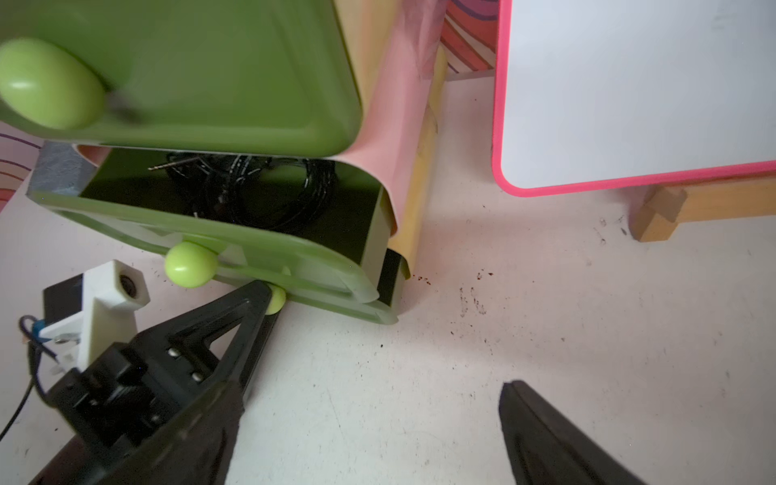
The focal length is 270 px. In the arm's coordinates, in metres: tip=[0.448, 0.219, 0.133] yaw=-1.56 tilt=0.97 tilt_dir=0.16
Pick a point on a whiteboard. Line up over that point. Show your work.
Whiteboard: pixel (637, 88)
Where the gripper would land: (409, 398)
Offset right in the image ~ 0.141 m
Offset up in the image ~ 0.139 m
Image right, in the arm's axes = (cos(yaw), sin(yaw)) = (cos(-1.56), sin(-1.56)) = (0.011, -1.000)
Image up, in the arm's axes = (-sin(yaw), cos(yaw)) = (1.000, 0.011)
Move = offset right * image right + offset up * image up = 0.141 * (0.011, -1.000) + 0.139 * (1.000, 0.011) = (0.141, -0.139) m
Target = tip + move = (0.448, 0.219) + (0.141, -0.139) = (0.589, 0.080) m
Length of the move = sqrt(0.141**2 + (-0.139)**2) = 0.198 m
Lined up before moving (within 0.02 m)? 0.198 >= 0.02, so no
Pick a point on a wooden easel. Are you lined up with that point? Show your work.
Wooden easel: pixel (664, 204)
Where the gripper would land: (409, 398)
Offset right in the image ~ 0.169 m
Offset up in the image ~ 0.100 m
Image right, in the arm's axes = (cos(yaw), sin(yaw)) = (cos(-1.56), sin(-1.56)) = (0.011, -1.000)
Image up, in the arm's axes = (-sin(yaw), cos(yaw)) = (1.000, 0.011)
Move = offset right * image right + offset up * image up = 0.169 * (0.011, -1.000) + 0.100 * (1.000, 0.011) = (0.102, -0.168) m
Target = tip + move = (0.448, 0.219) + (0.102, -0.168) = (0.550, 0.051) m
Length of the move = sqrt(0.102**2 + (-0.168)**2) = 0.197 m
Lined up (within 0.02 m)? 0.197 >= 0.02, so no
